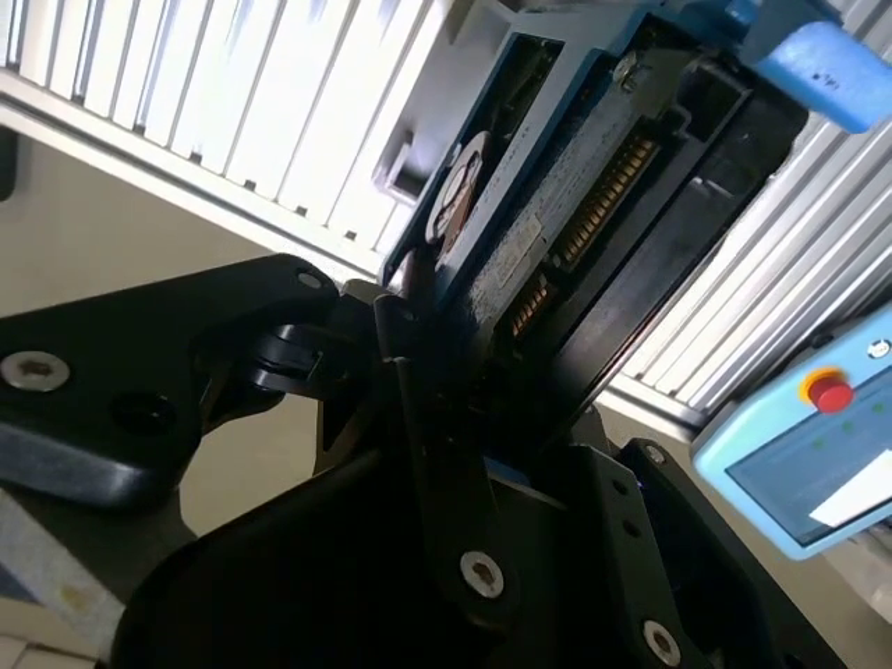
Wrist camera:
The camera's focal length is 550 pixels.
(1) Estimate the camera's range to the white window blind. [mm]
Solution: 375 mm
